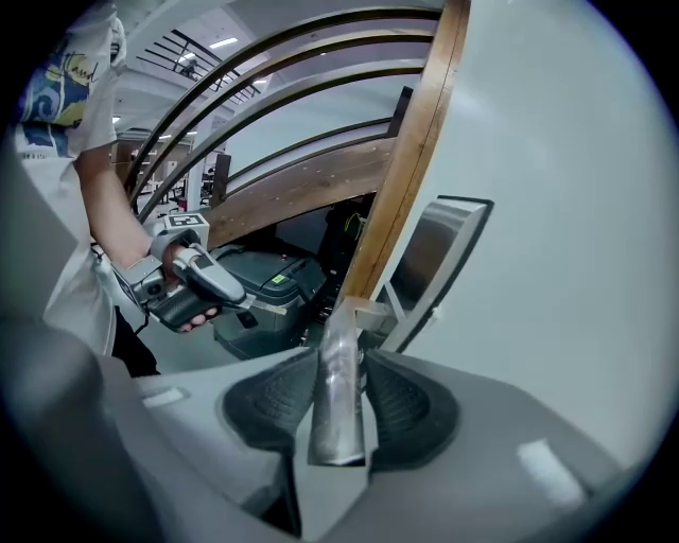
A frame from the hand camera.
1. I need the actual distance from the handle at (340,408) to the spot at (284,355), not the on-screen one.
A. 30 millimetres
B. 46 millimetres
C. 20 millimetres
B
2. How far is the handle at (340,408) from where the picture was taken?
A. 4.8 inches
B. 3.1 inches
B
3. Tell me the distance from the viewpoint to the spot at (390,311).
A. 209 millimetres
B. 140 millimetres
B
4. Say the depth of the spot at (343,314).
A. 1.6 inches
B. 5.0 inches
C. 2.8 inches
B
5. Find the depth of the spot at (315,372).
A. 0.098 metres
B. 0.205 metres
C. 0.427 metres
A
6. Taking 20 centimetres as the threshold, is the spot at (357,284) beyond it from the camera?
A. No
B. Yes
B
